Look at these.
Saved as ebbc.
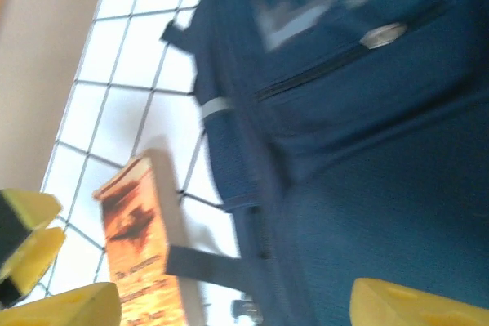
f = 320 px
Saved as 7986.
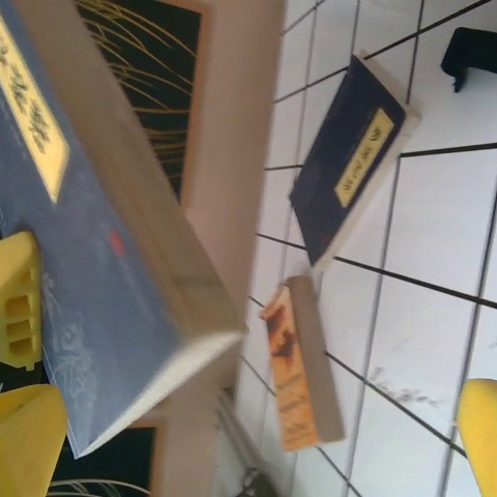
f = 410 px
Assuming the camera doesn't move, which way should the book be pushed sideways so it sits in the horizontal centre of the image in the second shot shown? left
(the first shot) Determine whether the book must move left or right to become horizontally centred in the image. right
